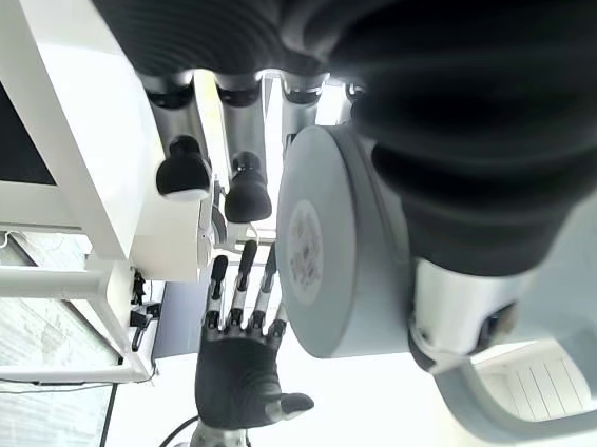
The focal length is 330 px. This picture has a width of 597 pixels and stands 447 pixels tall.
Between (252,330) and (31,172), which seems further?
(31,172)

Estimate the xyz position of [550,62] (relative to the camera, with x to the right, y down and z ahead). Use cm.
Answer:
(3.1, -2.0, 4.1)

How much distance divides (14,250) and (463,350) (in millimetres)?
1663

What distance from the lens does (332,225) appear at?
84mm

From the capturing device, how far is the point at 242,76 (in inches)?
4.08

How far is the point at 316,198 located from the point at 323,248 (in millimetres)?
14

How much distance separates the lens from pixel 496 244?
5.6 centimetres

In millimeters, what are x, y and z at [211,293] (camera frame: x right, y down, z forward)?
(-85, 69, 315)

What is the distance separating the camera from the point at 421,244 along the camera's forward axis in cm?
6.5

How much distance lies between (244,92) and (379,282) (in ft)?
0.261

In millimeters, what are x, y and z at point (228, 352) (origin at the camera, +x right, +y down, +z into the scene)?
(-63, 116, 287)

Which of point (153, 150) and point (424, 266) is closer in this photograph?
point (424, 266)

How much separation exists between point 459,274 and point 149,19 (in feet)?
0.264

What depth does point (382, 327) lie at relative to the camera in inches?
3.24

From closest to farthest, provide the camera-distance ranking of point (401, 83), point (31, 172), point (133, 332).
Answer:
point (401, 83) < point (31, 172) < point (133, 332)

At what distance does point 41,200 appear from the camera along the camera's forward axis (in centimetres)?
41.5

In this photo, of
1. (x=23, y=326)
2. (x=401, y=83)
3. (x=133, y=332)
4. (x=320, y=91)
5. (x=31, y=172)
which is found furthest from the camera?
(x=23, y=326)

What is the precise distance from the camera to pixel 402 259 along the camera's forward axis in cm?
7.5

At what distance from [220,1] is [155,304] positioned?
82.3 centimetres

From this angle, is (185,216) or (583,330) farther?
(185,216)

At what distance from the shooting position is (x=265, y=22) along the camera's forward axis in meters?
0.066

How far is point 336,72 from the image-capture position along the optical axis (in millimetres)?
63

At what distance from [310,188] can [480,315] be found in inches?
2.10
